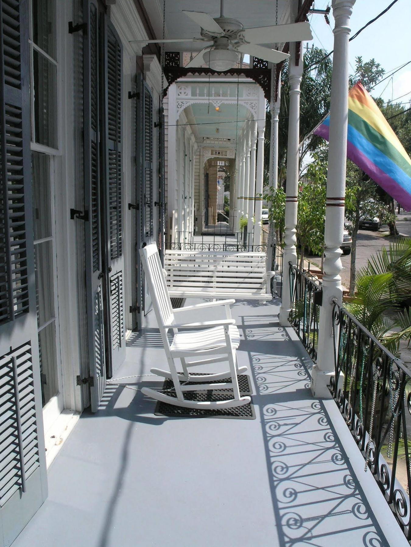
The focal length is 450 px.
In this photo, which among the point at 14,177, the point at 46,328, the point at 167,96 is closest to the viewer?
the point at 14,177

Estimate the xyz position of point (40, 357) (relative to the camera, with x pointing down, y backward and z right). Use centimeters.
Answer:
(49, -262, -96)

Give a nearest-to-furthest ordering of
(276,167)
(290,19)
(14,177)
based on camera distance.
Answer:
(14,177), (290,19), (276,167)

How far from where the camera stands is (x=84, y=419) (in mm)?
2822

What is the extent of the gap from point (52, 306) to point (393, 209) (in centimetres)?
1356

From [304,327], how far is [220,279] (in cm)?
174

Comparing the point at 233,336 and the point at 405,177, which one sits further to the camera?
the point at 405,177

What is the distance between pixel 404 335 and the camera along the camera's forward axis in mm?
3758

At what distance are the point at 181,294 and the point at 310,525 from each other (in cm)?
383

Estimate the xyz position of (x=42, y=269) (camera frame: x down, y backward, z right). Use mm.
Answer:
(-25, -2572, -931)

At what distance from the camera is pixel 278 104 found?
654cm

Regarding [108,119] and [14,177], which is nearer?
[14,177]

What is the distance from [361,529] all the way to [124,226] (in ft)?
9.35

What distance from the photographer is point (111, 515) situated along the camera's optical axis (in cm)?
201

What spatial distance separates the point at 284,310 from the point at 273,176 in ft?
8.05

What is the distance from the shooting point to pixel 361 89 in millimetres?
4363

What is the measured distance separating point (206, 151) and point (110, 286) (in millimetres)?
18346

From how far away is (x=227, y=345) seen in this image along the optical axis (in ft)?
9.66

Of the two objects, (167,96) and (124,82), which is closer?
(124,82)

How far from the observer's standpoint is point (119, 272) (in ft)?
11.9

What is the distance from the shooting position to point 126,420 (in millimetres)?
2844

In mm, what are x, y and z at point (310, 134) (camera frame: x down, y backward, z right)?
(-1517, -4895, 1140)

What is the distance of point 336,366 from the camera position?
3.06 meters
